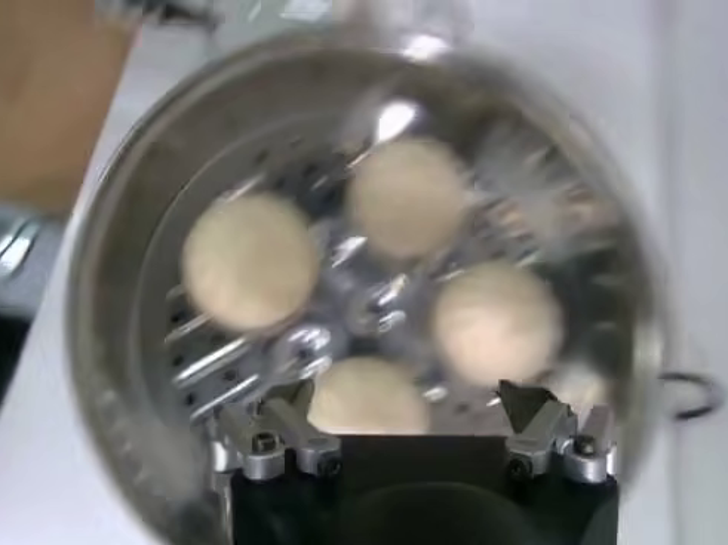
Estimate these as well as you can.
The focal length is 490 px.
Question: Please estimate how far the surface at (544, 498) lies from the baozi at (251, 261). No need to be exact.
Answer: 19 cm

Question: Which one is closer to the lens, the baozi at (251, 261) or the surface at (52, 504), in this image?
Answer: the baozi at (251, 261)

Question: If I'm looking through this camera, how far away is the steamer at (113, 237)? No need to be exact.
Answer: 24 cm

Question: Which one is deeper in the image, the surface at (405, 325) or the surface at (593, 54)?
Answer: the surface at (593, 54)

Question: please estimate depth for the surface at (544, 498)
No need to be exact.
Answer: 13 cm

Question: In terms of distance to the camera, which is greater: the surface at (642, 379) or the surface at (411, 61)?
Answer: the surface at (411, 61)

